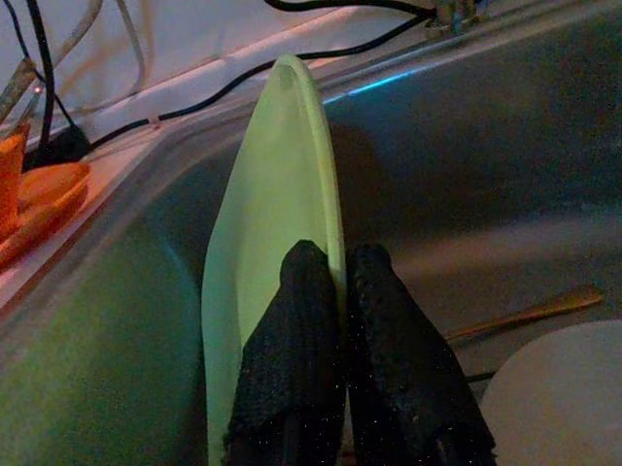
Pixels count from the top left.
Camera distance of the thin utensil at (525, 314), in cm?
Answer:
Around 31 cm.
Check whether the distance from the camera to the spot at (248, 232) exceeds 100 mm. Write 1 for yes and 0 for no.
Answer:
1
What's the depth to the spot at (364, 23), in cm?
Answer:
Maybe 34 cm.
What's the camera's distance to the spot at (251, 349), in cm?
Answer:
7 cm.
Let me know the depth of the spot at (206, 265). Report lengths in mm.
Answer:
The depth is 286 mm.
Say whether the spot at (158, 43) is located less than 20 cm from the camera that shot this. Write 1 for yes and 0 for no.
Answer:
0
